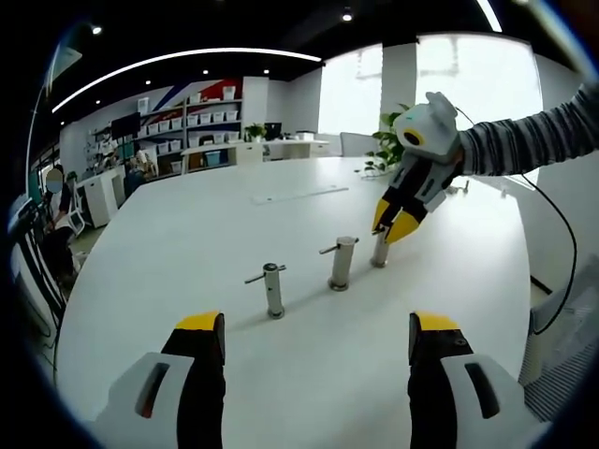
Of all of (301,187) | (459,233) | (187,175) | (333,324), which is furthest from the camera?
(187,175)

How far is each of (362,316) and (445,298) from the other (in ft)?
0.404

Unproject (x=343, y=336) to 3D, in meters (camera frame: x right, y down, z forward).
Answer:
(0.030, 0.104, 0.171)

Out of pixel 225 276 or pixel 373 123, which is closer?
pixel 225 276

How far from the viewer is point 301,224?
38.0 cm

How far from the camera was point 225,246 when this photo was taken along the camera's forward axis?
0.297 meters

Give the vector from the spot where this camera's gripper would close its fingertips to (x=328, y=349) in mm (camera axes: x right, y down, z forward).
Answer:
(11, 51, 41)

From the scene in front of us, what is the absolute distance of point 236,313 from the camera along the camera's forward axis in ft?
0.609

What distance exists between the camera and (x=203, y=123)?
381.5 cm

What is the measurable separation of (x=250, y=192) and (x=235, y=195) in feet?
0.146

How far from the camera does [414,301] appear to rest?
20.8cm

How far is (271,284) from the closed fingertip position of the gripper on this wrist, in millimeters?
64

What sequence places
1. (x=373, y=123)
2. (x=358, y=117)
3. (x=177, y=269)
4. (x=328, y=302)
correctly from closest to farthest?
(x=328, y=302) < (x=177, y=269) < (x=373, y=123) < (x=358, y=117)

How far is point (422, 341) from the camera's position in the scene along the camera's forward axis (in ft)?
0.241

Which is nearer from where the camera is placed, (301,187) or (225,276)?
(225,276)

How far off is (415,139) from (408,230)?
0.112 metres

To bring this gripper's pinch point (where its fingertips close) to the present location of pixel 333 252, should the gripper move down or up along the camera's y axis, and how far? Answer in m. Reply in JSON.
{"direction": "up", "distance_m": 0.024}

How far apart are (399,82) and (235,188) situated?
116.93 inches

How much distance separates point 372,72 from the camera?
102.70 inches

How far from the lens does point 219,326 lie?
0.284ft

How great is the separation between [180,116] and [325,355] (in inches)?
220.34

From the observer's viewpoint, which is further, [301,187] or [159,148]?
[159,148]

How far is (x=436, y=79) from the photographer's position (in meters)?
1.711

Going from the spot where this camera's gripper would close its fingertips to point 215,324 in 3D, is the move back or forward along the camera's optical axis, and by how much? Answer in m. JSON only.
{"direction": "back", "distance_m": 0.031}

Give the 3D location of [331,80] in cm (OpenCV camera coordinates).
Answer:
(42.8, -329.3, 349.1)

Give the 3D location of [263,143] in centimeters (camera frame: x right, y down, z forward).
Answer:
(-76.5, -134.0, 283.4)

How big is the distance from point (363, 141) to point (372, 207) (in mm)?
1492
